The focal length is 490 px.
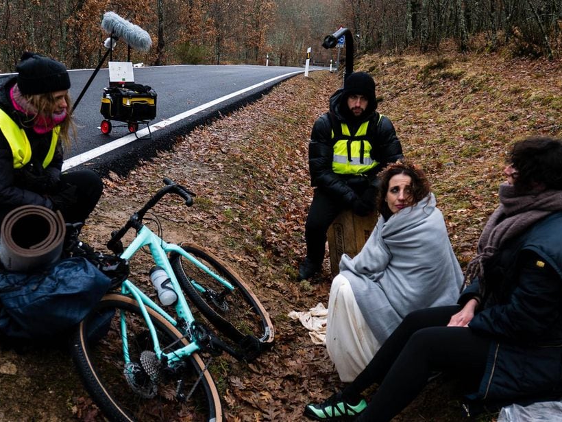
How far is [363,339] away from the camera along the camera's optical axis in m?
3.71

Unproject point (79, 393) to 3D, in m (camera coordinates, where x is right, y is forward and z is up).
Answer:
(-1.26, 3.04, -1.14)

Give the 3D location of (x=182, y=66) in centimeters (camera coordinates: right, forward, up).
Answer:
(-467, 2319, 683)

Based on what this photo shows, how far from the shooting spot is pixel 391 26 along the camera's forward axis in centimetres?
3035

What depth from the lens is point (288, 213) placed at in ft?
24.4

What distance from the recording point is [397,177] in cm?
395

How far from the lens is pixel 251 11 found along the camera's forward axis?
5787cm

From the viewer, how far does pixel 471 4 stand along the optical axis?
2051 centimetres

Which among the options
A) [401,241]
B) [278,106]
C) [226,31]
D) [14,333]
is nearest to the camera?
[14,333]

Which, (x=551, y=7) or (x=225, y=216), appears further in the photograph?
(x=551, y=7)

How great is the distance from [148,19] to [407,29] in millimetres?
14168

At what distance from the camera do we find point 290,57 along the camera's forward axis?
71.6m

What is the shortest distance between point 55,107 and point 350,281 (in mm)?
2445

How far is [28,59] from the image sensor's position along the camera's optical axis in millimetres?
3188

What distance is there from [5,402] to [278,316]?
104 inches

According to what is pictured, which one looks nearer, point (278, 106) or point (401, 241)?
point (401, 241)

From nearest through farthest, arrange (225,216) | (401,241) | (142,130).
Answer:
(401,241)
(225,216)
(142,130)

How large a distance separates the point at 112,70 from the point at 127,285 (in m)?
5.28

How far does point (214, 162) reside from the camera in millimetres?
7577

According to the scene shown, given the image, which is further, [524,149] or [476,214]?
[476,214]

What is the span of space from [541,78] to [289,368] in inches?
426

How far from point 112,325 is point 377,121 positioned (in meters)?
3.33

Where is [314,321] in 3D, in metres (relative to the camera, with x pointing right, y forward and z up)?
(0.34, 4.86, -1.09)
